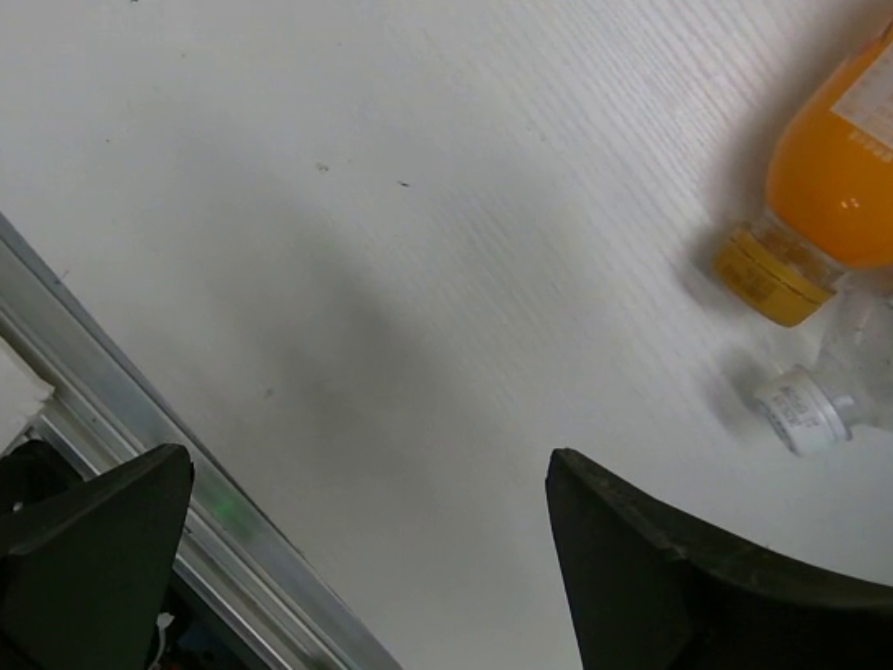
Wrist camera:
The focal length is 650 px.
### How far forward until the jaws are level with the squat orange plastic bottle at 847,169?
9.4 cm

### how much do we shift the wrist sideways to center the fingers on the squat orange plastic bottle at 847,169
14.5 cm right

